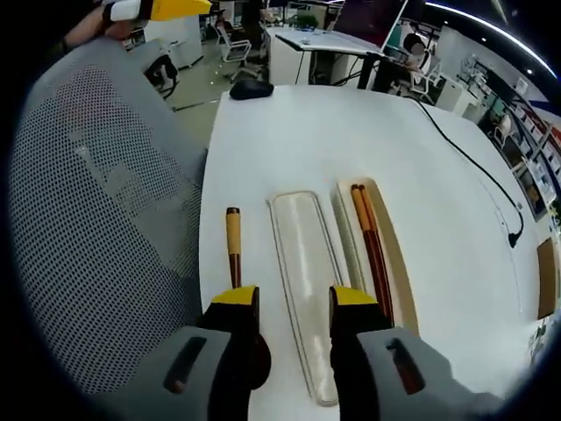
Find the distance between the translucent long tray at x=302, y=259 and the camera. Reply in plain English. Maybe 0.18 m.
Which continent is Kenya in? Kenya is in Africa.
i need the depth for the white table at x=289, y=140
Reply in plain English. 0.28 m from the camera.
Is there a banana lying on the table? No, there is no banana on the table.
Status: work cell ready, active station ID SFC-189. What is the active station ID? SFC-189
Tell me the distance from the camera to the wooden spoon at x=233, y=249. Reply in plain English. Somewhere near 0.18 m.
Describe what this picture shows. A gripper with yellow-marked fingers reaches over a white table holding an open utensil case, its lid and a wooden-handled utensil, with an office in the background.
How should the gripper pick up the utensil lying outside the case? Grip it gently around its light wooden handle and lift it straight up.
